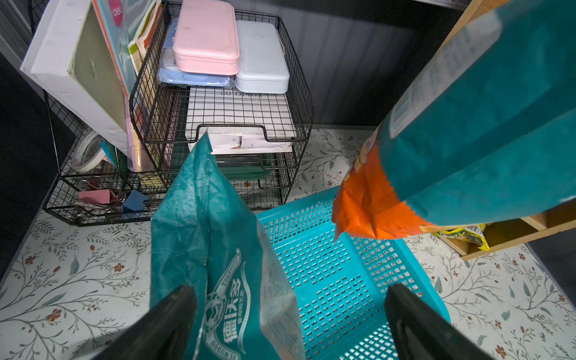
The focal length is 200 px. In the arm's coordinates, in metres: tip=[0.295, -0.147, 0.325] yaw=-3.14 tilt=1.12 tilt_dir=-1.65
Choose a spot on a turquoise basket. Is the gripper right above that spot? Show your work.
Turquoise basket: at (340, 274)
Spot straight below the gripper: (259, 327)
Offset right in the picture ≈ 0.158 m
Offset up in the picture ≈ 0.085 m
Picture right, in the arm's axes = (cos(yaw), sin(yaw)) = (cos(-3.14), sin(-3.14)) = (-1.000, -0.002)
Picture up, in the arm's axes = (-sin(yaw), cos(yaw)) = (0.002, -1.000)
Move = offset right * picture right + offset up * picture up = 0.158 * (-1.000, -0.002) + 0.085 * (0.002, -1.000) = (-0.158, -0.085) m
Target = tip + move = (0.295, -0.147) + (-0.158, -0.085) = (0.137, -0.232) m
Length of the move = sqrt((-0.158)^2 + (-0.085)^2) = 0.179 m
Lined up (within 0.02 m)? 0.179 >= 0.02, so no
